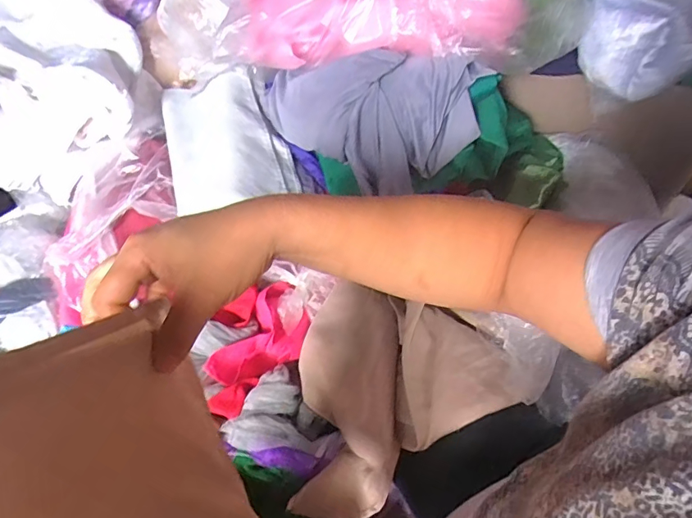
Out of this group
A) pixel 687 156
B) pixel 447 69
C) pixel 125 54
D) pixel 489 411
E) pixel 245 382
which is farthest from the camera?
pixel 125 54

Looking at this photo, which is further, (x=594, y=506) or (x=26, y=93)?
(x=26, y=93)

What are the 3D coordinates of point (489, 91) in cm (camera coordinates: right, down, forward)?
(18.7, -21.8, 61.3)

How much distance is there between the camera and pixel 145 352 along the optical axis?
11.43 inches

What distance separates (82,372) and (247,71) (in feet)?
2.02

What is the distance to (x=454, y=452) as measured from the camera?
523mm

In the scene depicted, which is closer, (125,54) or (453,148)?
(453,148)

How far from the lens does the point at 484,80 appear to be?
59.4cm

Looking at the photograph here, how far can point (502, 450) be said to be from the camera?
51.4cm

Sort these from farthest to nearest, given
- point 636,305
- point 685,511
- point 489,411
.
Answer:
point 489,411, point 636,305, point 685,511

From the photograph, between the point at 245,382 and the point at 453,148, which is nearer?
the point at 453,148

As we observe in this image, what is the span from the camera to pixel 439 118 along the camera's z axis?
582 mm

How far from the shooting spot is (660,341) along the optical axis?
0.23 metres

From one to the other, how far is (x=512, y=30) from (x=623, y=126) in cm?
26.1

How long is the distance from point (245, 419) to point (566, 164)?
2.056ft

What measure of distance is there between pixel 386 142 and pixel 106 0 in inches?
31.66

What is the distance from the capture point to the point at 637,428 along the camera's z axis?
0.747ft

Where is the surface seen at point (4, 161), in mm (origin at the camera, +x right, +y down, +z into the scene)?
(-625, -178, 863)

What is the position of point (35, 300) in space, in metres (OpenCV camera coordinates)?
(-0.480, 0.064, 0.730)

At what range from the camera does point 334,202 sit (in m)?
0.33

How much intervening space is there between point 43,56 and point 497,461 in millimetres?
969

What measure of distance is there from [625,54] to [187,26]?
2.259ft

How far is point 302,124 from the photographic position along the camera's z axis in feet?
2.11
